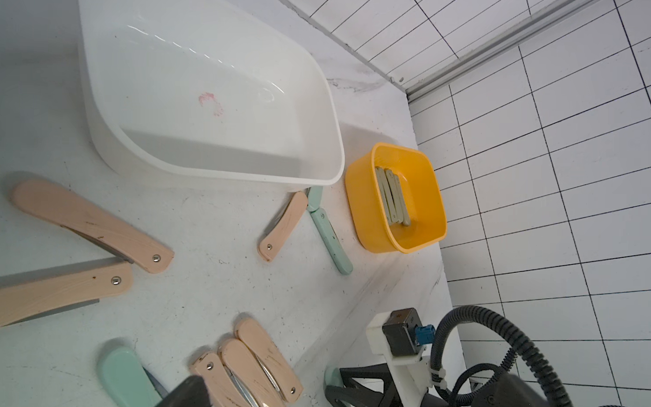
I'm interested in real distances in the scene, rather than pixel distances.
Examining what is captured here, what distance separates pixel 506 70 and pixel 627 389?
0.668 m

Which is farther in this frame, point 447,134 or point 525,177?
point 447,134

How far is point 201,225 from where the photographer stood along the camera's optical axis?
284 mm

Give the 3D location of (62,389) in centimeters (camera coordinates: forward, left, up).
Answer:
(19.1, 16.3, -10.9)

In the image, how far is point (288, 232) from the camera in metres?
0.348

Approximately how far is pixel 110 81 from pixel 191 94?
67 millimetres

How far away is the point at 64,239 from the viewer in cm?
21.2

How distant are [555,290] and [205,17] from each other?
0.756m

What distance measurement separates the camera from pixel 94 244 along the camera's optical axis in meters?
0.223

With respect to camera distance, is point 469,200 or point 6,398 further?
point 469,200

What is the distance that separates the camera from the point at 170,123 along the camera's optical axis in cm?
28.9

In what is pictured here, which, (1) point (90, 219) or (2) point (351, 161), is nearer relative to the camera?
(1) point (90, 219)

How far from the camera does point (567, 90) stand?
0.612 meters

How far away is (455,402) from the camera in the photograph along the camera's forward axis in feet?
0.877

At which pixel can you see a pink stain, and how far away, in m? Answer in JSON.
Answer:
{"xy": [211, 99], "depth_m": 0.328}

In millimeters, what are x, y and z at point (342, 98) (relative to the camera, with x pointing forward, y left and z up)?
(537, -33, 173)

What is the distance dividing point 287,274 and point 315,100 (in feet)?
0.704

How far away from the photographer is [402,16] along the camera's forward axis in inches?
23.27
